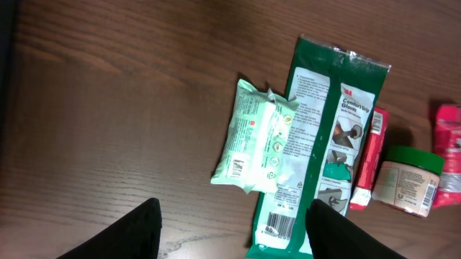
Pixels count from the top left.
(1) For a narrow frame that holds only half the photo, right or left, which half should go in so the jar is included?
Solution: right
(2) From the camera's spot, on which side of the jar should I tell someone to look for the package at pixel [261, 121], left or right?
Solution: left
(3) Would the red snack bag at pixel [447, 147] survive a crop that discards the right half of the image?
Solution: no
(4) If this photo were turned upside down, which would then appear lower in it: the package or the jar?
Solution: the package
